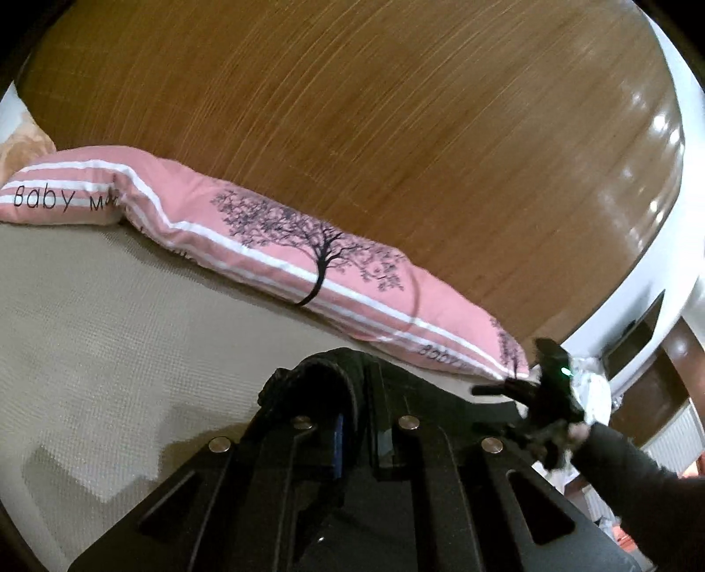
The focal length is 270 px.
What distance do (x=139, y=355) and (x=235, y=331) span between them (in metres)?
0.103

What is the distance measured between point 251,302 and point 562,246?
717 mm

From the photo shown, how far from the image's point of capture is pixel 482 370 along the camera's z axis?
498 mm

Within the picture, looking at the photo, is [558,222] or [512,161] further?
[558,222]

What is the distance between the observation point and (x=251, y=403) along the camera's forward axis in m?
0.208

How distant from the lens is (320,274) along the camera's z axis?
28.6 cm

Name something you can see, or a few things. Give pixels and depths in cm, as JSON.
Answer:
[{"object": "long pink pillow", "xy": [273, 246], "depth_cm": 26.1}, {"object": "wooden headboard", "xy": [352, 109], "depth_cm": 32.9}]

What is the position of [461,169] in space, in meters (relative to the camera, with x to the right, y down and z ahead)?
(0.186, -0.223, 0.408)

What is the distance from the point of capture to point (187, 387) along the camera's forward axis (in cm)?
17.7

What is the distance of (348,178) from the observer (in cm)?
40.5

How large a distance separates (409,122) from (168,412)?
1.518ft

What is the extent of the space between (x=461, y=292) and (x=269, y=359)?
491 mm

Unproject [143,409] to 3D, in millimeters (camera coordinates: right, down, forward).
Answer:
(-151, 80, 139)

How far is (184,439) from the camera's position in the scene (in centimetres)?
14.8

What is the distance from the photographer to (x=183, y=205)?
0.697ft

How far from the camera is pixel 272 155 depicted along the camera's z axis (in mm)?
359

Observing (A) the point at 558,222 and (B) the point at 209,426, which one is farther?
(A) the point at 558,222

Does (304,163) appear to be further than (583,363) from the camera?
No
